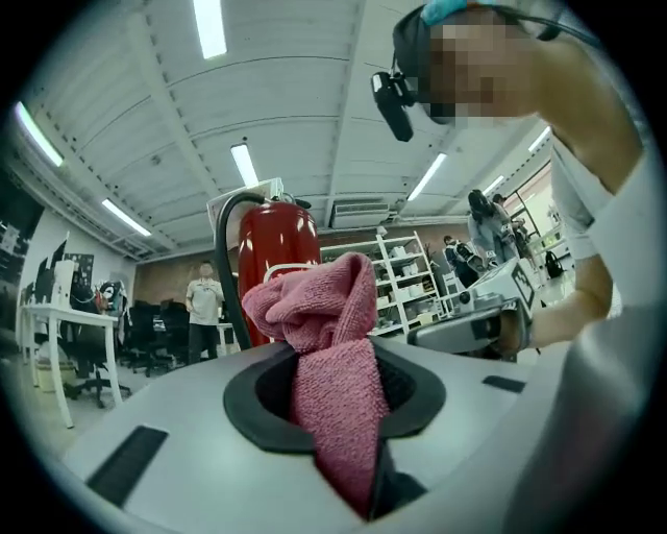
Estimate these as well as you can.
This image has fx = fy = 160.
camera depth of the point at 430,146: 210 centimeters
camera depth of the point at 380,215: 348 centimeters
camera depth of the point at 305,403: 7 centimeters
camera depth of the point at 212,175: 189 centimeters
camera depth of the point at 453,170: 265 centimeters
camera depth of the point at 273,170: 217 centimeters
